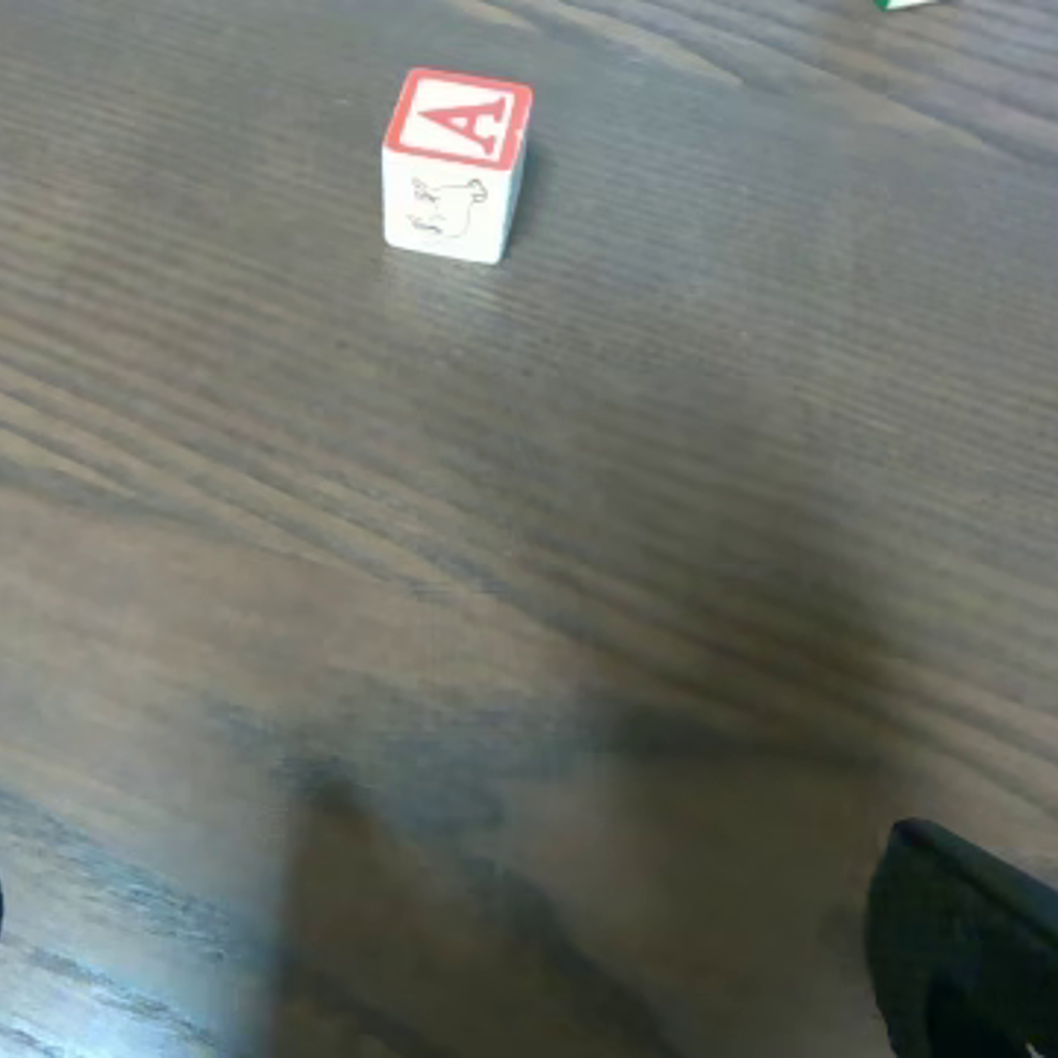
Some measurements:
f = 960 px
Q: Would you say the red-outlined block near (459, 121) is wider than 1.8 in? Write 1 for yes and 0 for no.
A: 0
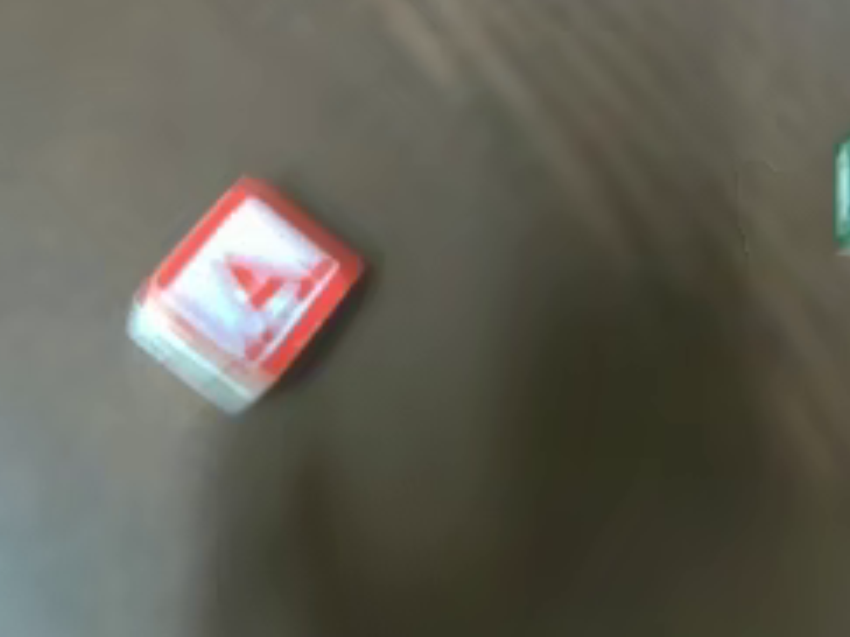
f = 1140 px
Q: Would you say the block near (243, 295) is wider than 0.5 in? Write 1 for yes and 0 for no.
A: 1
